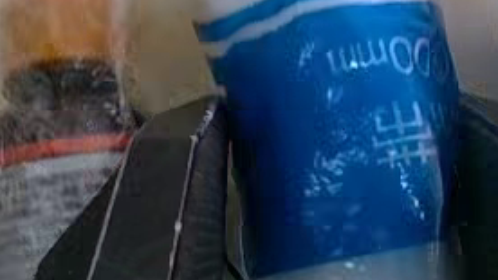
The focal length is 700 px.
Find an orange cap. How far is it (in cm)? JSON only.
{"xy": [53, 13], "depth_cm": 10.8}
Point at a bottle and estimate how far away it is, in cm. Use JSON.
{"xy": [53, 145], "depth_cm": 9.7}
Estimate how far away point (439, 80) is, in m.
0.085
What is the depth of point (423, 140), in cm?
8.2
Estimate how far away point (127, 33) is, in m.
0.110
